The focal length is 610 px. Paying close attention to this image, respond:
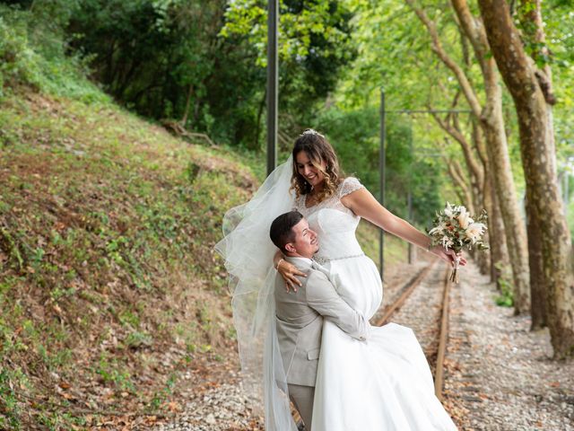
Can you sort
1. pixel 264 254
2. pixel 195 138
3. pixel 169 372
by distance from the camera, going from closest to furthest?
pixel 264 254, pixel 169 372, pixel 195 138

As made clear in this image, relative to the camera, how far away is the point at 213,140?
23.2 m

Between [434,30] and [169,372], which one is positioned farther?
[434,30]

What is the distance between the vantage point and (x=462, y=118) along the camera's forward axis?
3153cm

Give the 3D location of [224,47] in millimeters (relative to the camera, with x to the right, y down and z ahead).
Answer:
(-2421, -6531, 23531)

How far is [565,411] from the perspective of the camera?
289 inches

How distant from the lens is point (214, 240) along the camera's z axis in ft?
43.5

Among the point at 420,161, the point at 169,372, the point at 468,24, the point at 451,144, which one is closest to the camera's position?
the point at 169,372

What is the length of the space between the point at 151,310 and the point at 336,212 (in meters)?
6.03

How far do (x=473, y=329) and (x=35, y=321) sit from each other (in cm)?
953

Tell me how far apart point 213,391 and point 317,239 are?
4.12 meters

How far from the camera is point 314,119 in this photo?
91.0 ft

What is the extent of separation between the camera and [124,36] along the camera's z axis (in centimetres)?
2223

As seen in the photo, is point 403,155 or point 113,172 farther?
point 403,155

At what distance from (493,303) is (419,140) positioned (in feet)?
76.8

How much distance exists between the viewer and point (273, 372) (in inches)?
151

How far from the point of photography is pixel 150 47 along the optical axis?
73.6 ft

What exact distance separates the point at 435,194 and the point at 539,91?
46510 millimetres

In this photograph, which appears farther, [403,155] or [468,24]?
[403,155]

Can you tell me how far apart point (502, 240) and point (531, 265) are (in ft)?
34.7

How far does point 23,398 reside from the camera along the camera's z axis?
5.85 metres

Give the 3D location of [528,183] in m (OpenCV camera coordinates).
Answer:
(3.78, -0.50, 9.48)

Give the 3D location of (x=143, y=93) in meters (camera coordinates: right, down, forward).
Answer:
(-5.52, -4.66, 23.23)
